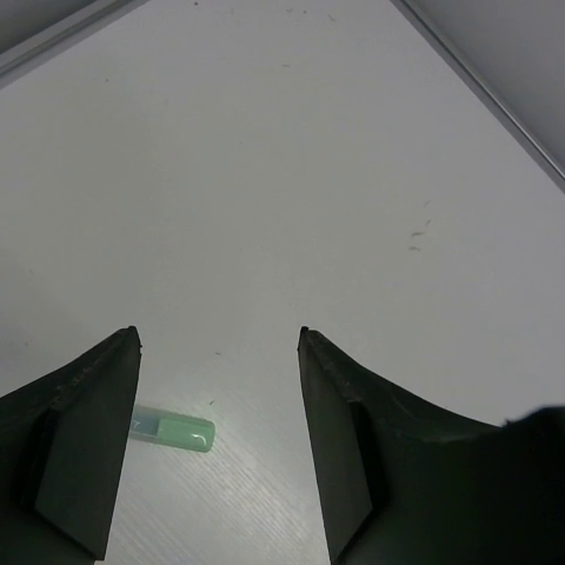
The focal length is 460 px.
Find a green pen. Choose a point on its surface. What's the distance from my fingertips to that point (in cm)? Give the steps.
Where the fingertips would meet: pixel (217, 340), depth ≈ 14.9 cm
Green pen: pixel (173, 430), depth ≈ 34.4 cm
Ahead = object depth − fingertip depth = 34.4 − 14.9 = 19.5 cm
Right of the fingertips ≈ -4.2 cm
Down from the fingertips ≈ 9.2 cm
Distance = √(ahead² + right² + down²) = √(19.5² + (-4.2)² + 9.2²) = 22.0 cm
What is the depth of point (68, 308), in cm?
35.2
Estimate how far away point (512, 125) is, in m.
0.588
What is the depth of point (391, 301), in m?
0.448
